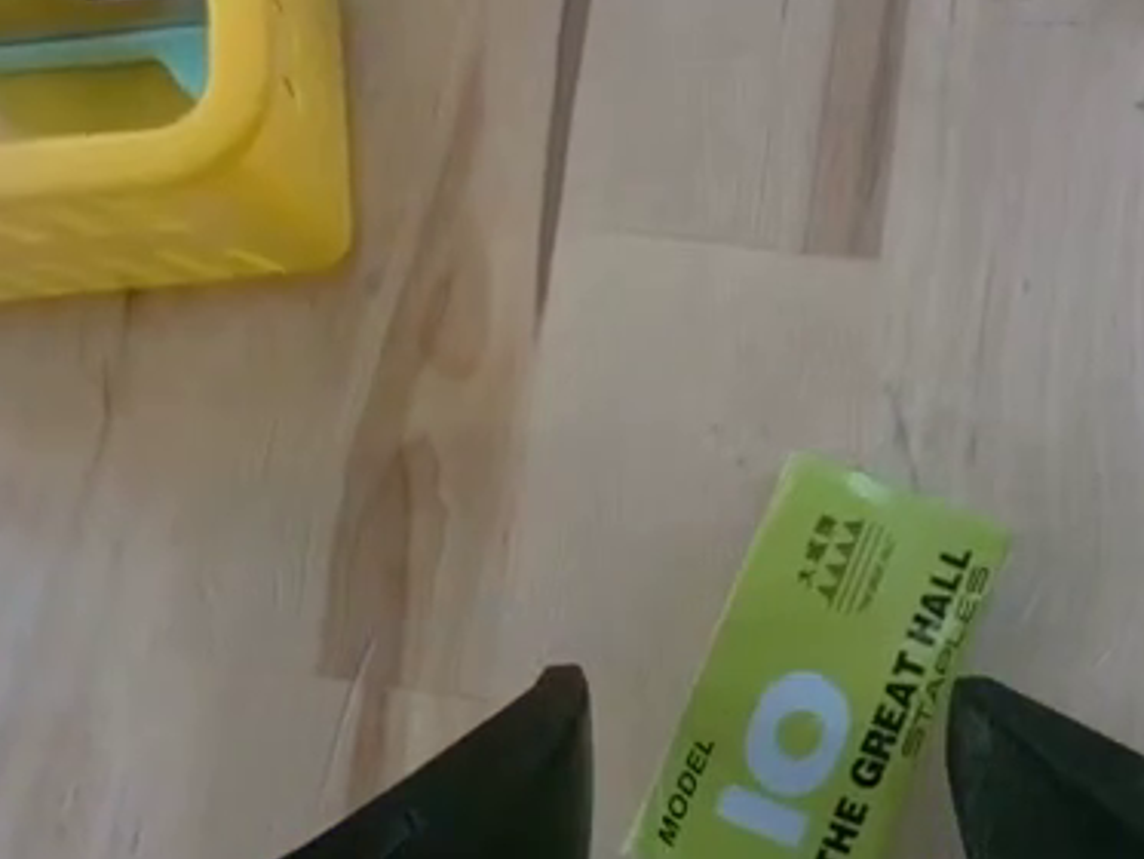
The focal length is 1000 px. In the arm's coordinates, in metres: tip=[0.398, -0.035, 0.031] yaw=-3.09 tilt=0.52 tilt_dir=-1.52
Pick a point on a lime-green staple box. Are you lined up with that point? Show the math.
Lime-green staple box: pixel (820, 734)
Where the gripper would land: (767, 716)
Gap right in the image ≈ 0.007 m
Gap up in the image ≈ -0.002 m
Image right, in the arm's axes = (cos(yaw), sin(yaw)) = (cos(-3.09), sin(-3.09)) = (-0.999, -0.052)
Image up, in the arm's axes = (-sin(yaw), cos(yaw)) = (0.052, -0.999)
Move = gap right × image right + gap up × image up = 0.007 × (-0.999, -0.052) + (-0.002) × (0.052, -0.999) = (-0.007, 0.002) m
New position = tip + move = (0.398, -0.035) + (-0.007, 0.002) = (0.391, -0.033) m
Length of the move = √((-0.007)² + 0.002²) = 0.007 m
Lined up (within 0.02 m)? 0.007 < 0.02, so yes
